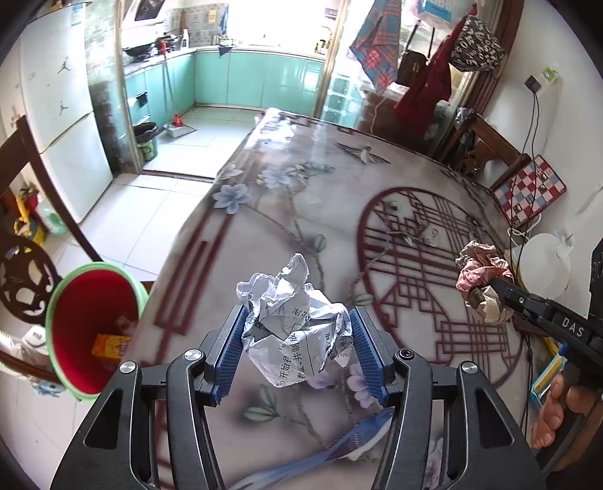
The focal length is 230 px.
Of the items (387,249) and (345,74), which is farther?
(345,74)

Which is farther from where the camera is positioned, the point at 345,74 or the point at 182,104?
the point at 182,104

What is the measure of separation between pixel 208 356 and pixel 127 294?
0.40 meters

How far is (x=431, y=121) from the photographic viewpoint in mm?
921

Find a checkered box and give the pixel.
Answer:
(530, 189)

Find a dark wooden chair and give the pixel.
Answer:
[26,256]

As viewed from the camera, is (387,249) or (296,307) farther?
(387,249)

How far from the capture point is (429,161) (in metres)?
0.58

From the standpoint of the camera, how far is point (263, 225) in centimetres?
31.6

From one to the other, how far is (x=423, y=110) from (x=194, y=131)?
1.93 m

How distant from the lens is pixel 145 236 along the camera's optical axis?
3.635 ft

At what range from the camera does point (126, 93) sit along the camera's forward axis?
926 mm

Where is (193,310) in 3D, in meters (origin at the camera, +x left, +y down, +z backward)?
(0.114, 0.068, -0.229)

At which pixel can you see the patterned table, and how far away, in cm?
(286, 211), 33.9 cm

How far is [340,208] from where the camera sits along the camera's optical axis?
36.6 cm

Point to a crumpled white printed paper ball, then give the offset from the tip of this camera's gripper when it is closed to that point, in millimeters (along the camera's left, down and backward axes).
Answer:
(294,324), offset (1, 1, 27)

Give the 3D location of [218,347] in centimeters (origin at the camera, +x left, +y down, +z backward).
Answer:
(3.1, 3.9, -8.0)

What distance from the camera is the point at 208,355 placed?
0.07 meters

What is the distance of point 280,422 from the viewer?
177 mm

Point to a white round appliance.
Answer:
[543, 271]

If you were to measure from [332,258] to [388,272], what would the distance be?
0.08 m

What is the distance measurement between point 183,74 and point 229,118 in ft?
2.48
